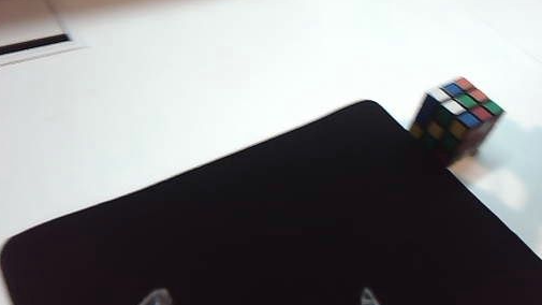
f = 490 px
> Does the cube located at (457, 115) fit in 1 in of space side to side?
no
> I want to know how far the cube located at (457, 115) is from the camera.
17.9 in
